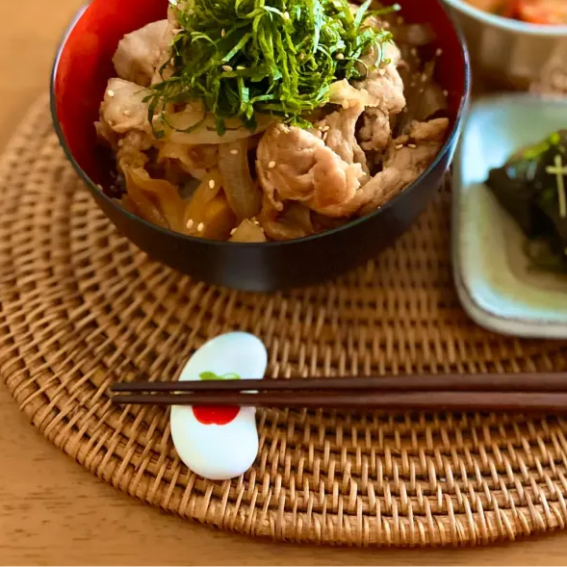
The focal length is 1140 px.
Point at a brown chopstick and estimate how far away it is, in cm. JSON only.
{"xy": [472, 404], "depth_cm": 39.8}
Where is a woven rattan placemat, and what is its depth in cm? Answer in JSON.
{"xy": [367, 328], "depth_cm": 42.2}
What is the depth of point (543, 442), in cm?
40.1
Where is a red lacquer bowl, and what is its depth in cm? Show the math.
Pixel: (152, 3)
Opposite edges: (63, 40), (450, 159)
Span in pixels = √((450 - 63)² + (159 - 40)²) = 405 px
Real span ≈ 13.9 cm
Depth = focal length · real span / span in pixels = 1140 · 13.9 / 405 = 39.1 cm
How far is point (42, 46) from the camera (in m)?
0.50
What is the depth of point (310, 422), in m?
0.40
